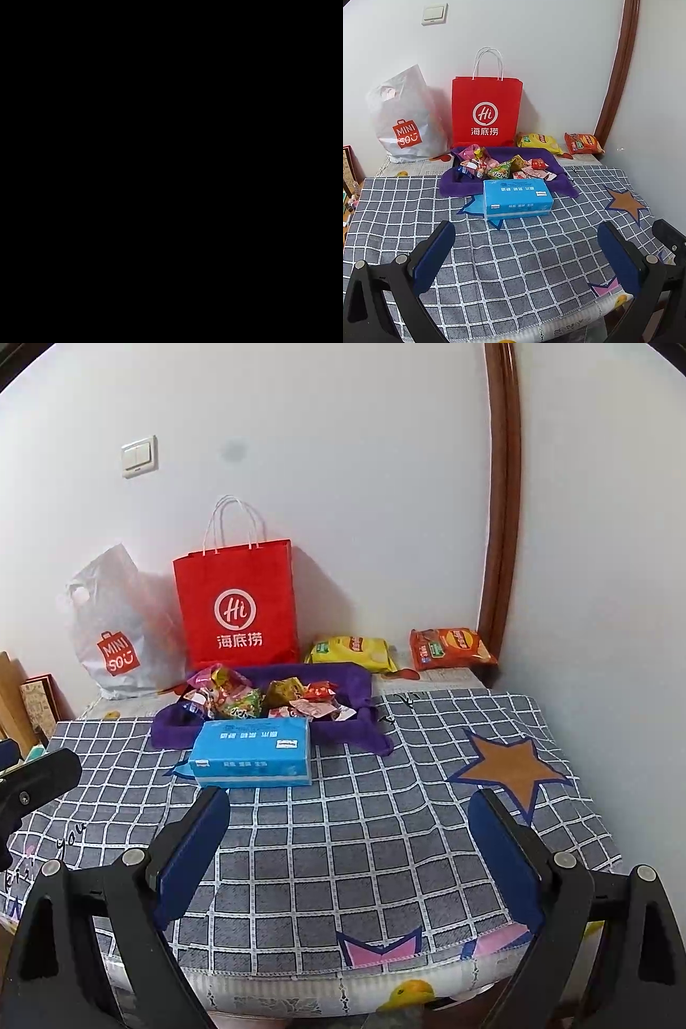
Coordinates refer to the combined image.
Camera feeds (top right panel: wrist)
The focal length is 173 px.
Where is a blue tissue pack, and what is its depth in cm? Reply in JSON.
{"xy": [517, 199], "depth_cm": 37.9}
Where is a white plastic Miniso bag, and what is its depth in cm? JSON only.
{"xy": [406, 119], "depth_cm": 41.8}
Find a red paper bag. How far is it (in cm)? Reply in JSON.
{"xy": [486, 110], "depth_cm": 53.7}
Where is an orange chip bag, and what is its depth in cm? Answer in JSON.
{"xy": [583, 143], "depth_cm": 76.4}
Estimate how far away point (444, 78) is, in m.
0.50
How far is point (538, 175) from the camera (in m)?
0.51
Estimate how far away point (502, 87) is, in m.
0.50
